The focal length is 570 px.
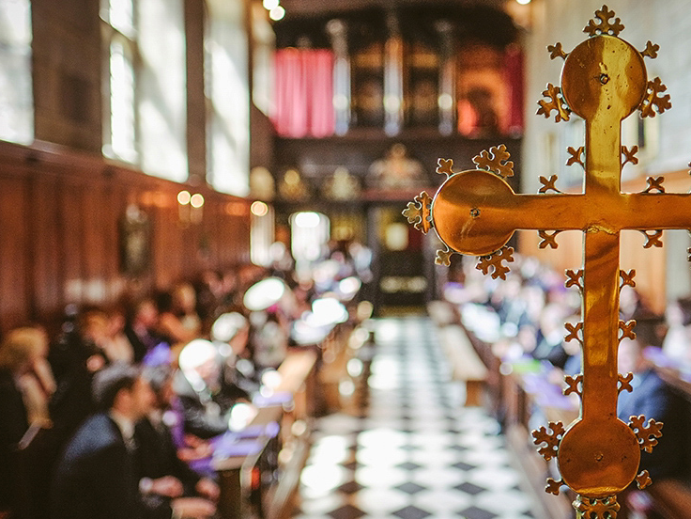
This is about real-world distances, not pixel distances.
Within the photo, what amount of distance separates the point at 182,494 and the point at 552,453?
3.38 meters

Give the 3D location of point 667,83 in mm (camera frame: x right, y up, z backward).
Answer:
(4328, 2369, -7480)

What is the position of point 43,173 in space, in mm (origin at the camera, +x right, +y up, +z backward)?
(-2604, 744, -5116)

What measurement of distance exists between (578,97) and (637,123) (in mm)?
8113

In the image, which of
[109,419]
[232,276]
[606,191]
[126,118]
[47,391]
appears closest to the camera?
[606,191]

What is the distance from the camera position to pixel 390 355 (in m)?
11.0

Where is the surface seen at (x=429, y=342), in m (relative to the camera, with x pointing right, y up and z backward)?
(1.80, -1.78, -12.21)

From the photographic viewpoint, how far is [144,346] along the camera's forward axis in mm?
6564

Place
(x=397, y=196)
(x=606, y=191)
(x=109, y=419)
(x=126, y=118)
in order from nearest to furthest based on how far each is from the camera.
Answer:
(x=606, y=191) < (x=109, y=419) < (x=126, y=118) < (x=397, y=196)

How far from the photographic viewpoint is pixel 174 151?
9.31 meters

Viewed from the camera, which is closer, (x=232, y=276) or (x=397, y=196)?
(x=232, y=276)

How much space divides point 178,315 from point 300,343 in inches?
71.2

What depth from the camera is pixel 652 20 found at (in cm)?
788

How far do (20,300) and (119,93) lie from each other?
3976mm

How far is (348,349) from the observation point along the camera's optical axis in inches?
381

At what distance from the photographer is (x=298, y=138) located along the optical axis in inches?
647

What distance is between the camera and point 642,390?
13.2 ft

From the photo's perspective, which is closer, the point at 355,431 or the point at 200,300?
the point at 355,431

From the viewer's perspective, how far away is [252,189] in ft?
47.0

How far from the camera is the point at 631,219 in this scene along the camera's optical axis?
1.22 m

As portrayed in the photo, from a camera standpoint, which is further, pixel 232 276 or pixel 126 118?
pixel 232 276

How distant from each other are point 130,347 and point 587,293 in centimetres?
604

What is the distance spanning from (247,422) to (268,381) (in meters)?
1.37
